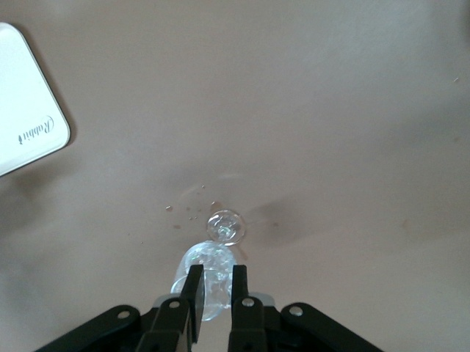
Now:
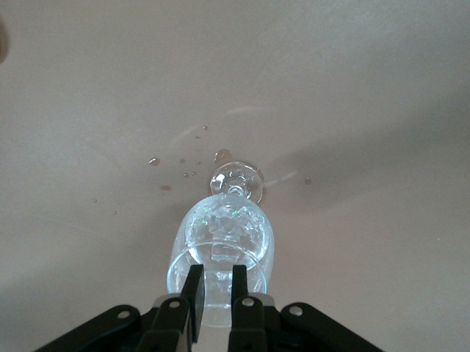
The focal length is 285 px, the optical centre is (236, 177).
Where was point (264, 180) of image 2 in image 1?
[244, 223]
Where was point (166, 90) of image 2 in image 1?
[177, 162]
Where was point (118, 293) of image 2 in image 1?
[143, 300]
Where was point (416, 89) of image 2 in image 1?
[347, 164]
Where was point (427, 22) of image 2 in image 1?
[350, 121]
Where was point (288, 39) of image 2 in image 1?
[258, 131]
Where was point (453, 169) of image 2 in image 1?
[379, 218]
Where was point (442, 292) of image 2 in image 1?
[381, 308]
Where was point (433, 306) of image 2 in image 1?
[375, 318]
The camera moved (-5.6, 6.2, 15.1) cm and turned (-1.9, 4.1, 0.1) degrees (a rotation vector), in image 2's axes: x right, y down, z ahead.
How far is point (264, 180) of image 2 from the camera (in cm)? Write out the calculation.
Match in image 1: (244, 223)
Lens distortion: small
Corrected for the turn = (244, 223) rotated by (1.9, -4.1, -0.1) degrees = (224, 213)
Parallax in x = 224 − 264 = -40 px
Pixels from centre = 224 − 236 = -12 px
Depth = (focal length × move right − pixels from centre × move ahead) ÷ parallax = (285 × (-5.6) − (-12) × 15.1) ÷ (-40) = (-1596 − (-181.2)) ÷ (-40) = -1414.8 ÷ (-40) = 35.4 cm
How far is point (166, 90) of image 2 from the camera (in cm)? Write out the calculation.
Match in image 1: (177, 162)
Lens distortion: small
Corrected for the turn = (177, 162) rotated by (1.9, -4.1, -0.1) degrees = (155, 152)
Parallax in y = 152 − 90 = 62 px
Pixels from centre = 152 − 177 = -25 px
Depth = (focal length × move down − pixels from centre × move ahead) ÷ parallax = (285 × 6.2 − (-25) × 15.1) ÷ 62 = (1767 − (-377.5)) ÷ 62 = 2144.5 ÷ 62 = 34.6 cm
